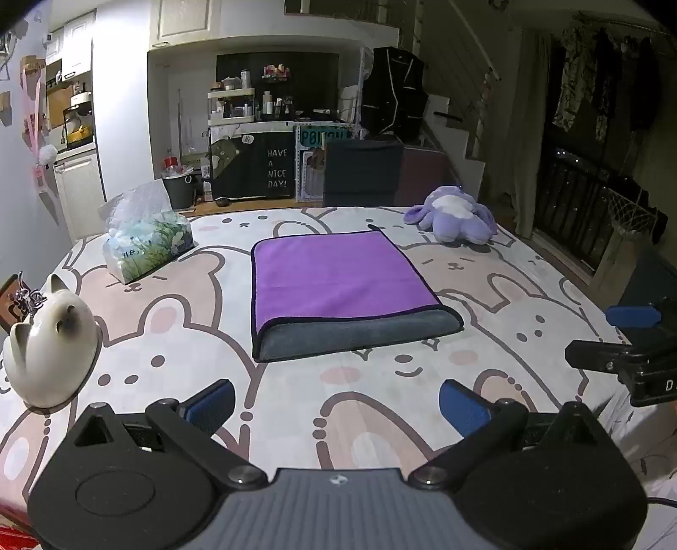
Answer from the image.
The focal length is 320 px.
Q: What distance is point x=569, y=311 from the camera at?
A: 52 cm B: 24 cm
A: A
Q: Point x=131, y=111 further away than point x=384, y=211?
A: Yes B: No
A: A
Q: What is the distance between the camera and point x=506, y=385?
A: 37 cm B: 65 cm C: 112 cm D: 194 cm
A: A
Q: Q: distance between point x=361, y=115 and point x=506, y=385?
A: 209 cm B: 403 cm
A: A
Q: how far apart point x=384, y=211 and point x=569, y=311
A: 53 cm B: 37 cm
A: A
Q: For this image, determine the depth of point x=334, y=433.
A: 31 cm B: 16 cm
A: A
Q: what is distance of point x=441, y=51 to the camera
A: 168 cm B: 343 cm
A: A
